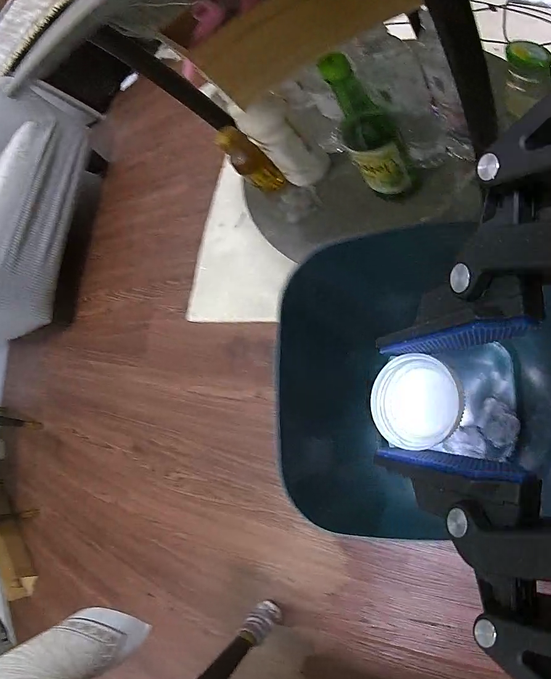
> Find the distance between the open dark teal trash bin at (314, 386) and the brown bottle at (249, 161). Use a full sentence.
distance from the open dark teal trash bin at (314, 386) to the brown bottle at (249, 161) is roughly 0.315m
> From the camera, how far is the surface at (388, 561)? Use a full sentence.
The camera depth at the surface at (388, 561) is 0.458m.
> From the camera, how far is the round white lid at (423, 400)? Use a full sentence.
Relative to the camera, the round white lid at (423, 400) sits at a depth of 0.111m.
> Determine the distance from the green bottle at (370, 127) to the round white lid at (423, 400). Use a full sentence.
The vector from the green bottle at (370, 127) to the round white lid at (423, 400) has a length of 0.325m.
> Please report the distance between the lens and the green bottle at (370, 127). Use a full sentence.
The camera depth at the green bottle at (370, 127) is 0.331m.
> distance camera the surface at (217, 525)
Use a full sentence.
From the viewpoint of this photo, the surface at (217, 525) is 0.615m away.
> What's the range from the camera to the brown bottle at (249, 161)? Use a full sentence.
Looking through the camera, the brown bottle at (249, 161) is about 0.463m away.
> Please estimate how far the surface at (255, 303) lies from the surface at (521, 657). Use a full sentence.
The surface at (255, 303) and the surface at (521, 657) are 0.641m apart.
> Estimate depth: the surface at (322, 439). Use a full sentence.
The estimated depth of the surface at (322, 439) from the camera is 0.335m.
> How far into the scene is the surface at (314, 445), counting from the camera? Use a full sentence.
The camera depth at the surface at (314, 445) is 0.318m.
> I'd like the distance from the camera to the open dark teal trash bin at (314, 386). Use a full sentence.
The open dark teal trash bin at (314, 386) is at a depth of 0.337m.
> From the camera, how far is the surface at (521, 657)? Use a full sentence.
The camera is separated from the surface at (521, 657) by 0.042m.
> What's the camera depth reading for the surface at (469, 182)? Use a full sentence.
The surface at (469, 182) sits 0.388m from the camera.
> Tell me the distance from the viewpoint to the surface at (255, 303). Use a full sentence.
The z-distance from the camera to the surface at (255, 303) is 0.665m.
